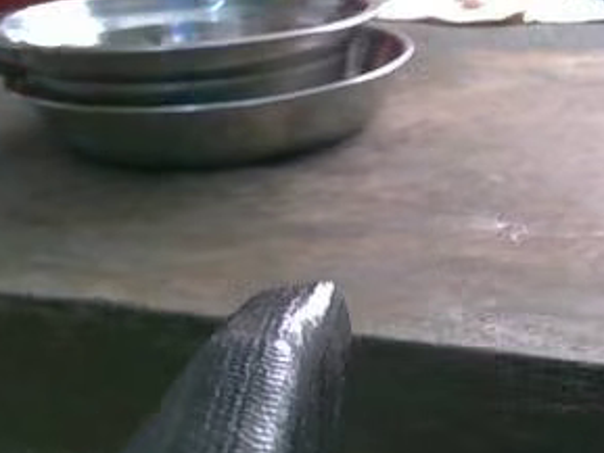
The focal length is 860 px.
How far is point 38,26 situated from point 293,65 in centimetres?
13.5

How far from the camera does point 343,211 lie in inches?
11.50

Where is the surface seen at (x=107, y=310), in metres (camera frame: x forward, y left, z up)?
(0.246, 0.053, -0.023)

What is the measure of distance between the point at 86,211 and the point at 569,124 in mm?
202

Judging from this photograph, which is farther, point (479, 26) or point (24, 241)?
point (479, 26)

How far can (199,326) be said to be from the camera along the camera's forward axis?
0.772 feet

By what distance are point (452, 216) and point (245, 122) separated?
0.086 metres

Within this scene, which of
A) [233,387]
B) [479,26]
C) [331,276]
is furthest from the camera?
[479,26]

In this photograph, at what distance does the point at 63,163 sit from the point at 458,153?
0.520ft

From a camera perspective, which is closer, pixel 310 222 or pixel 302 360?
pixel 302 360

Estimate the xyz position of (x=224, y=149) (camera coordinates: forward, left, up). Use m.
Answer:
(0.329, 0.028, 0.029)

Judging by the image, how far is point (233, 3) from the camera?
0.436 meters

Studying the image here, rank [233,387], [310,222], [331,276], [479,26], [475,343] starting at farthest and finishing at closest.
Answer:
[479,26]
[310,222]
[331,276]
[475,343]
[233,387]

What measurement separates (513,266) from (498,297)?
0.066 ft

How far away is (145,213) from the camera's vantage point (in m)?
0.304

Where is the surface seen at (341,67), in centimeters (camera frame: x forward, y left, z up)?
(34.1, -1.6, 6.3)

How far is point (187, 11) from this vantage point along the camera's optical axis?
43.5cm

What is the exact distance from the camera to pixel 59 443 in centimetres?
27.8

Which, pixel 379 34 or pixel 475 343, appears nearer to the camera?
pixel 475 343

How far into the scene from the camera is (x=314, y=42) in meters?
0.316

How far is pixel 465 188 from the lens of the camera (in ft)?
0.997

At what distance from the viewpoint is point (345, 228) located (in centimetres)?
27.9

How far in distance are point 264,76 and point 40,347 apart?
0.400 ft
